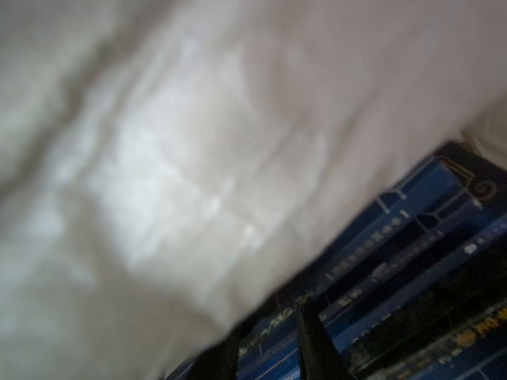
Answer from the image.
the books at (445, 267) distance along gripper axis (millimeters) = 11
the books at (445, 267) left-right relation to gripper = right
